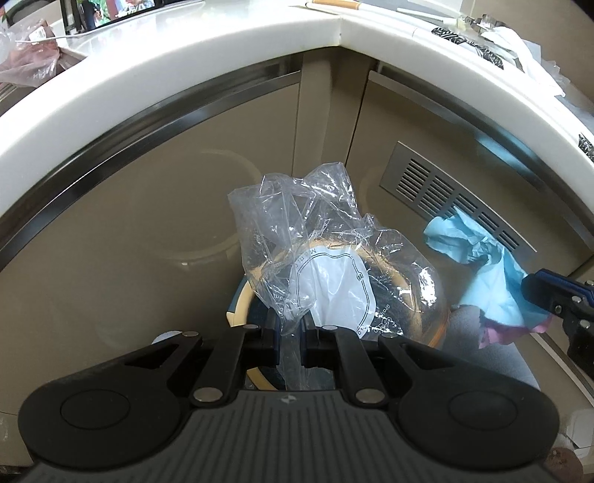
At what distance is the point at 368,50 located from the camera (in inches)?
8.84

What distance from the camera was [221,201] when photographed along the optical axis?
0.280 metres

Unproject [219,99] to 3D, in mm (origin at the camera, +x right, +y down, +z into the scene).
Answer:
(-58, -117, 192)

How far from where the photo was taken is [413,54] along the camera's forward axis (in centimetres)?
19.6

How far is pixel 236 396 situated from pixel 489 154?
0.988 ft

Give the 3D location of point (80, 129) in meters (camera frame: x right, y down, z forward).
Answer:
(-0.122, -0.068, 0.113)

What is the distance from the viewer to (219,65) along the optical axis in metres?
0.163

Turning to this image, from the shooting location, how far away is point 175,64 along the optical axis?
13.6cm

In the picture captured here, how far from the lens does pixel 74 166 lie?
0.128 meters

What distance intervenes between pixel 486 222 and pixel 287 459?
0.334 m

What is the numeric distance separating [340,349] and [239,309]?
0.962 ft

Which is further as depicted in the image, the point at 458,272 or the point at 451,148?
the point at 458,272

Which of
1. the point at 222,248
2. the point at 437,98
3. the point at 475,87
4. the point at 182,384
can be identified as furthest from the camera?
the point at 222,248

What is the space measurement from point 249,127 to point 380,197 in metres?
0.219

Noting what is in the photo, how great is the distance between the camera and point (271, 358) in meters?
0.094

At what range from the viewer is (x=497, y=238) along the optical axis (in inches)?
10.51

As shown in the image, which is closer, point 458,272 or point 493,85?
point 493,85
